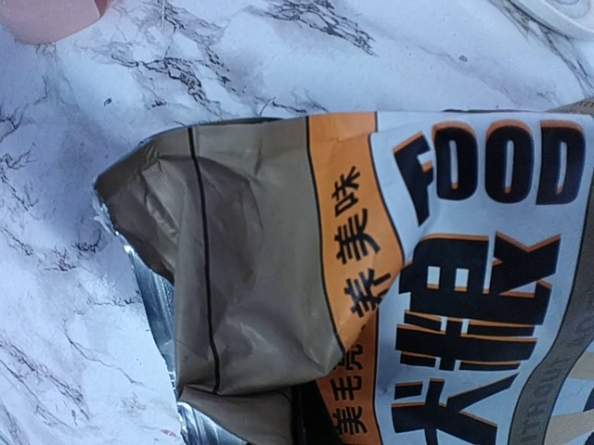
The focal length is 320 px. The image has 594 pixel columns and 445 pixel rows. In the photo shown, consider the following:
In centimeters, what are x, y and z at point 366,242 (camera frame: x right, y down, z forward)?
(1.5, 0.4, 6.2)

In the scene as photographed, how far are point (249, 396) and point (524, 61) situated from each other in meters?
0.230

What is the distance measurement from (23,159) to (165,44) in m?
0.112

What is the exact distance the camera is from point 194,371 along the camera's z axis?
0.212 feet

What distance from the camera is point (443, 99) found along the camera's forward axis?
5.85 inches

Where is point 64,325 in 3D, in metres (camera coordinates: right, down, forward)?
(-0.131, 0.062, 0.148)

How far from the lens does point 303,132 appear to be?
3.03 inches

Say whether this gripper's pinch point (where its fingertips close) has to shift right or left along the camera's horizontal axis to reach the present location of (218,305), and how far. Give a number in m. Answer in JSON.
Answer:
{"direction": "left", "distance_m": 0.018}

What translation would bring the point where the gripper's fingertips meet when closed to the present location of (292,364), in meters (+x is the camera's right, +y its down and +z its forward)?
(0.000, -0.020, -0.028)

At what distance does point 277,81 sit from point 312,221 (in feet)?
0.340

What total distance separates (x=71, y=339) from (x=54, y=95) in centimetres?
14.6

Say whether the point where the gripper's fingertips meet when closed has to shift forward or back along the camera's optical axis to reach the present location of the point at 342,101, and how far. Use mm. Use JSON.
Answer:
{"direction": "forward", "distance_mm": 55}

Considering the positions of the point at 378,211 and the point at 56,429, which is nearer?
the point at 378,211

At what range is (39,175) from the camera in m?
0.147

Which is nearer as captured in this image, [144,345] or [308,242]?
[308,242]

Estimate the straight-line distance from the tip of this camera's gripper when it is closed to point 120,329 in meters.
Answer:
0.106

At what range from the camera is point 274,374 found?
0.217 feet

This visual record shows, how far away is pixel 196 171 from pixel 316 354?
0.174 ft

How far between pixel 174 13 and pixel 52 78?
0.087m

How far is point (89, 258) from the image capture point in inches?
5.81

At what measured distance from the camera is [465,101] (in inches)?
5.85

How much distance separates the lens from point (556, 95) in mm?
149

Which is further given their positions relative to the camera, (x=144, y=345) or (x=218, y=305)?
(x=144, y=345)

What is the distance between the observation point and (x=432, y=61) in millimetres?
148

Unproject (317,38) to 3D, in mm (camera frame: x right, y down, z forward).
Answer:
(15, -95, 148)
